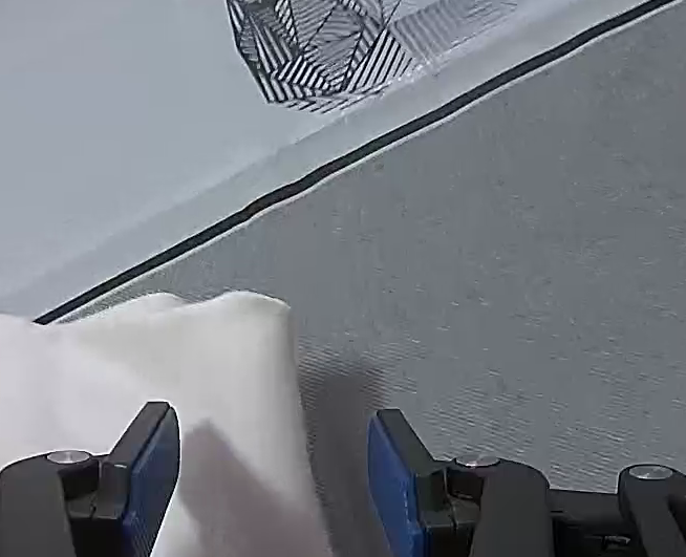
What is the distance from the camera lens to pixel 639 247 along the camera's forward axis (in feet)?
0.717

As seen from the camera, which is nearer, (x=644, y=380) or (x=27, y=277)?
(x=644, y=380)

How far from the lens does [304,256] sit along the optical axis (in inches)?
10.01

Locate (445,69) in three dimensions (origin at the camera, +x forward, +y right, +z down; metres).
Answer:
(0.271, 0.037, -0.074)

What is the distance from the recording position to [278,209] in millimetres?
267

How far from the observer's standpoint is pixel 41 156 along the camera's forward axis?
32.2cm

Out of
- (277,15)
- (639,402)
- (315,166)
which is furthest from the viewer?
(277,15)

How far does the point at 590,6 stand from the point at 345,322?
14.5cm

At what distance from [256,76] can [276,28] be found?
26mm

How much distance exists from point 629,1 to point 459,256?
11.7 cm

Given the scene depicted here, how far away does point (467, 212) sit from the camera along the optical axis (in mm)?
242

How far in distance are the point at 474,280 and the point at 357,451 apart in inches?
2.39

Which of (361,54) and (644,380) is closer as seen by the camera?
(644,380)

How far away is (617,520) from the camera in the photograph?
88 millimetres

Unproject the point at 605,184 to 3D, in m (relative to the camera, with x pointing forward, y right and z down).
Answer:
(0.231, 0.081, -0.028)

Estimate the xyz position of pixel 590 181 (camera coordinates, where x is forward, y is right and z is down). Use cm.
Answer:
(23.3, 7.6, -2.9)

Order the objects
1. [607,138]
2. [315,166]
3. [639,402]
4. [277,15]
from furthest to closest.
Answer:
1. [277,15]
2. [315,166]
3. [607,138]
4. [639,402]

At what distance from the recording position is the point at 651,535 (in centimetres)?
7.8

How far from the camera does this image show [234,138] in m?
0.287

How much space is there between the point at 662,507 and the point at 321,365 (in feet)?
0.515

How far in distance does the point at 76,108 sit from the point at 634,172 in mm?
234

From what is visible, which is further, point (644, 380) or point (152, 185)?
point (152, 185)

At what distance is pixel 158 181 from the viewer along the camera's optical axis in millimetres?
290
